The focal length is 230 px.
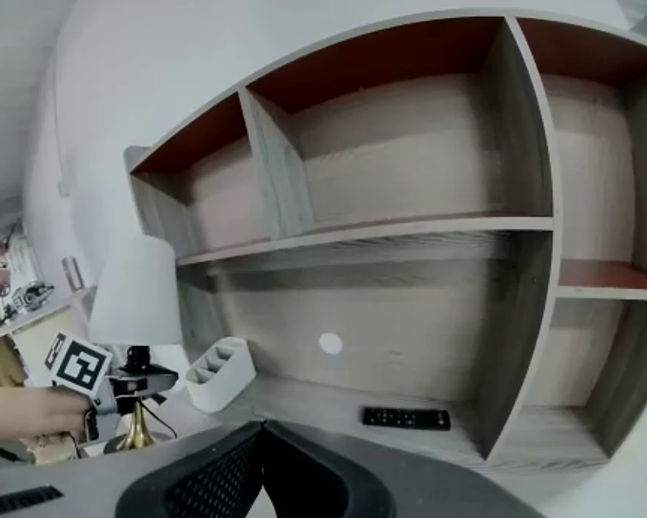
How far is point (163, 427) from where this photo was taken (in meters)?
0.329

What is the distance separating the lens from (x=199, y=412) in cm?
38.4

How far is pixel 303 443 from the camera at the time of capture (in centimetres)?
7.1

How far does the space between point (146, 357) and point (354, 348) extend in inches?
15.23

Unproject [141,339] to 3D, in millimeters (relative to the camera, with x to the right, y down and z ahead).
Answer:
(-250, 104, 235)

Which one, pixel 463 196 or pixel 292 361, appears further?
pixel 292 361

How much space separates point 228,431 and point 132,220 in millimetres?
822

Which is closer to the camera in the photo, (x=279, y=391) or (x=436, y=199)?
(x=436, y=199)

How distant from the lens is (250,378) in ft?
1.632

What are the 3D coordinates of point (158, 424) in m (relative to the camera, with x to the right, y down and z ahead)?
(-0.367, 0.370, 0.334)

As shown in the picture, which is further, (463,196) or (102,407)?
(463,196)

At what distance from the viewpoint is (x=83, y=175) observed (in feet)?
2.237

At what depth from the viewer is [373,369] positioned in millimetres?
424

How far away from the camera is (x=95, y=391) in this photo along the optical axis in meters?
0.159

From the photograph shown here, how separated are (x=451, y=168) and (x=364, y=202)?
0.139 m

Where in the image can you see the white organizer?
(213, 369)

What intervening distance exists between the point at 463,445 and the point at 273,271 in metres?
0.469

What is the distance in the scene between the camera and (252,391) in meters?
0.459
